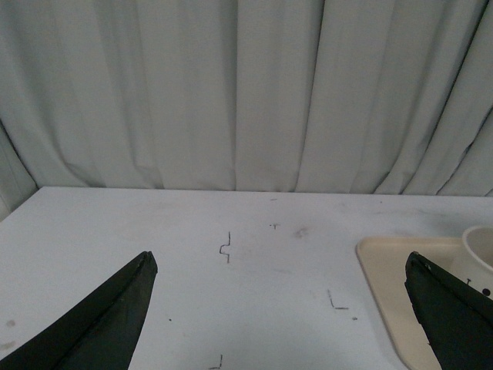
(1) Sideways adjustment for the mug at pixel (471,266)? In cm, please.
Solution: right: 23.9
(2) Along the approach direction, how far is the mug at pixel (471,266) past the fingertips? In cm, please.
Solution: 16.9
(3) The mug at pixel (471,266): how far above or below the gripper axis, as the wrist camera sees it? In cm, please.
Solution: down: 17.1
